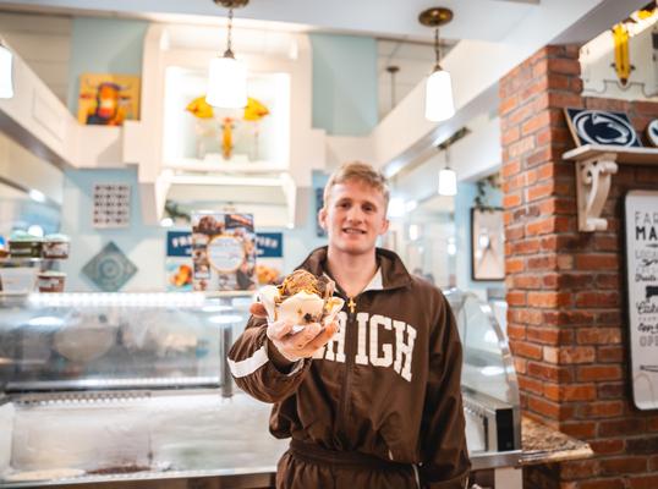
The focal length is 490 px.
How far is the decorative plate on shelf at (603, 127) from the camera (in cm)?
235.2
